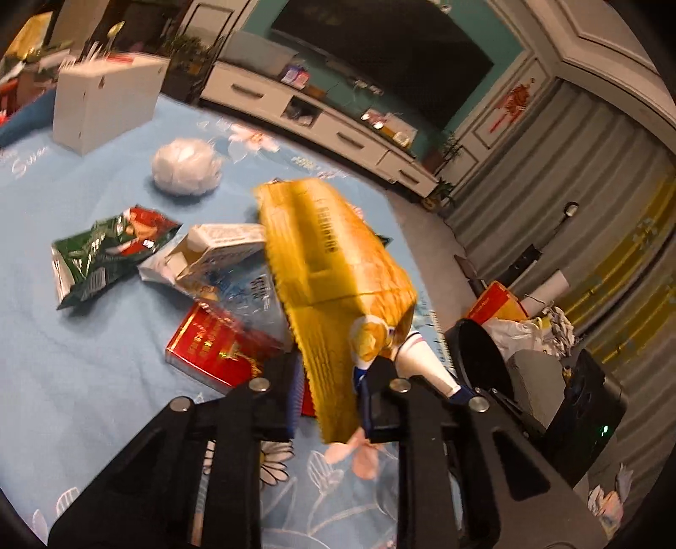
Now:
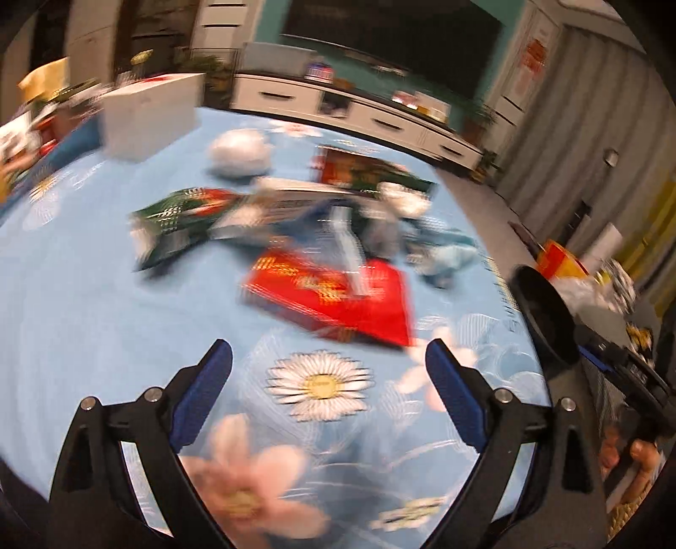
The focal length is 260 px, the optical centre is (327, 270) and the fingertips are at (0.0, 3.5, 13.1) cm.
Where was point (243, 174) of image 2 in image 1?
[184, 193]
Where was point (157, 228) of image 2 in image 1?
[71, 274]
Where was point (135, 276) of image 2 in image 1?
[54, 312]
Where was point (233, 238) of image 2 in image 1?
[160, 283]
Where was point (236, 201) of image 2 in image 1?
[169, 235]
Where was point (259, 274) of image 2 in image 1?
[181, 335]
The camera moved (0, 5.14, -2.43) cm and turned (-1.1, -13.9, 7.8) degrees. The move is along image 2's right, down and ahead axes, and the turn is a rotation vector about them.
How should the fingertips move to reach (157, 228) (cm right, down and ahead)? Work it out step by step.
In image 1: (71, 274)
Lens distortion: too large to triangulate
Depth ≈ 17.3 cm
Right of the camera ≈ -13.6 cm
Down from the camera ≈ -3.4 cm
From the fingertips = (right, down, depth) − fingertips = (-13.6, -3.4, 17.3) − (0.0, 3.5, 13.1) = (-13.6, -6.9, 4.2) cm
If I closed now, would that point be between the fingertips? no
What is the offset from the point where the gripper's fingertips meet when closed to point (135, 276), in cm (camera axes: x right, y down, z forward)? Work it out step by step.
In image 1: (54, 312)
Lens distortion: too large to triangulate
Depth ≈ 19.1 cm
Right of the camera ≈ -17.7 cm
Down from the camera ≈ 0.5 cm
From the fingertips = (right, down, depth) − fingertips = (-17.7, 0.5, 19.1) − (0.0, 3.5, 13.1) = (-17.7, -3.0, 6.0) cm
If I closed now, would that point be between the fingertips? no
